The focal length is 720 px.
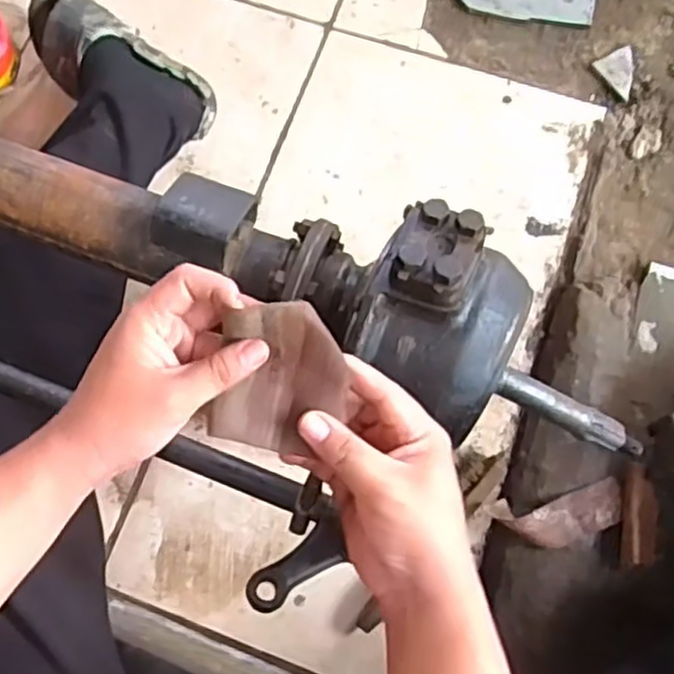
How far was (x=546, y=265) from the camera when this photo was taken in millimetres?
918

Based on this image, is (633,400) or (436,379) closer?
(436,379)

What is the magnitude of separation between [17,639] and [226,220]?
323 mm

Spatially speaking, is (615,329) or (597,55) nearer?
(615,329)

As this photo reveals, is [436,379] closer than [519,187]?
Yes

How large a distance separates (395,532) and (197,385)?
0.467 ft

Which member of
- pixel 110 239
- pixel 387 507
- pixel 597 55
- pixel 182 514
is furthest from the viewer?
pixel 597 55

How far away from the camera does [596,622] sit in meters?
0.799

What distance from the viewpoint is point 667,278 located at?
903 millimetres

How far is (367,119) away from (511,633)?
2.148ft

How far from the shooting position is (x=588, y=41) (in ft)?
3.309

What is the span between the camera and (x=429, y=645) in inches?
16.70

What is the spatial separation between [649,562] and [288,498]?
1.599 feet

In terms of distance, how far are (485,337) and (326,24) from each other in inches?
26.78

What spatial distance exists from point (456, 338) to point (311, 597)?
0.437m

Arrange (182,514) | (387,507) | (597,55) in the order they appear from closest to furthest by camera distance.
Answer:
(387,507)
(182,514)
(597,55)

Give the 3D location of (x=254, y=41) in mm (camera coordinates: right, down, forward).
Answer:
(-116, -416, 1002)

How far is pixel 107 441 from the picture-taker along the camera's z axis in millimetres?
409

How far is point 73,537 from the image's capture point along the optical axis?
55.9 centimetres

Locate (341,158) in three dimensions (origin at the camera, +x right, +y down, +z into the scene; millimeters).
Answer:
(5, -238, 960)

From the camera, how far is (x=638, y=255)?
3.023 ft

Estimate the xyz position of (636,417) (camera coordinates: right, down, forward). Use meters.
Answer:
(0.342, 0.092, 0.853)

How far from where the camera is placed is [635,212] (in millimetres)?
951
